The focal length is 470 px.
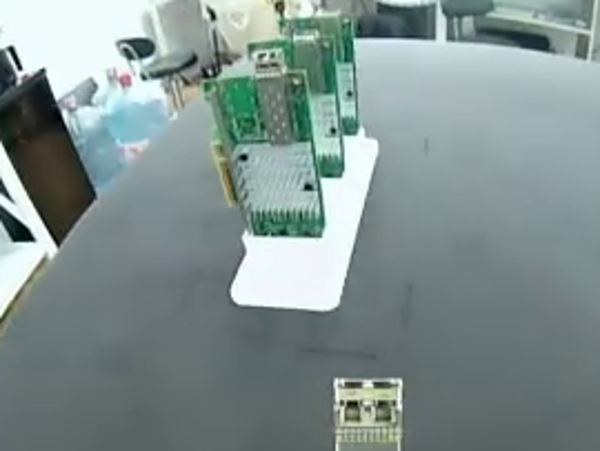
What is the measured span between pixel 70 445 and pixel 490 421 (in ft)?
0.87

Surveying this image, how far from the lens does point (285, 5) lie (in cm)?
208.0

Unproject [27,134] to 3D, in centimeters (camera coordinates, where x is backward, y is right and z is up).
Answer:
(-160.7, -106.4, 42.5)

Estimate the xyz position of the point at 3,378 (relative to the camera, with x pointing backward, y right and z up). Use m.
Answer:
(-0.313, -0.248, -0.104)

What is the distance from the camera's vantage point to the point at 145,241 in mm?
415

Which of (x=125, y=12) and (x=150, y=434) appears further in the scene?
(x=125, y=12)

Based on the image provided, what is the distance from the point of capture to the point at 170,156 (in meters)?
0.55

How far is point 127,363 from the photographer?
303mm

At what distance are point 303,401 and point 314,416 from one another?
0.042 feet

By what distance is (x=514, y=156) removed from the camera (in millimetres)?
441

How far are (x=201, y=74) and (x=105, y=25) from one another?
0.82 m

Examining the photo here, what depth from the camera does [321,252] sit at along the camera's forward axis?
34.2cm

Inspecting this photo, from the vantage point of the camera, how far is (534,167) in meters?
0.42

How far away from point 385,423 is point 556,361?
8.46 inches

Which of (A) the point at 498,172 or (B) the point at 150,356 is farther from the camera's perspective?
(A) the point at 498,172

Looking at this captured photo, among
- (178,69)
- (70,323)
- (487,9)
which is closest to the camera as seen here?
(70,323)

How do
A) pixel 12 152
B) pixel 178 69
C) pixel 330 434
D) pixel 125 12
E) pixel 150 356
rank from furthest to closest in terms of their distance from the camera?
pixel 125 12 > pixel 178 69 > pixel 12 152 > pixel 150 356 > pixel 330 434

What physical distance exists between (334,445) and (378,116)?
1.325 ft

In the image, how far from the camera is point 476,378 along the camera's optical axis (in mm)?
250

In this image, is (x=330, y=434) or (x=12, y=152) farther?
(x=12, y=152)

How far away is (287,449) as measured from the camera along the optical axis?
0.765ft

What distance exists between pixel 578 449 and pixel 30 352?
0.40m

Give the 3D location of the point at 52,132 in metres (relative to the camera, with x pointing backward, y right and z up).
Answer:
(-1.724, -1.014, 0.442)
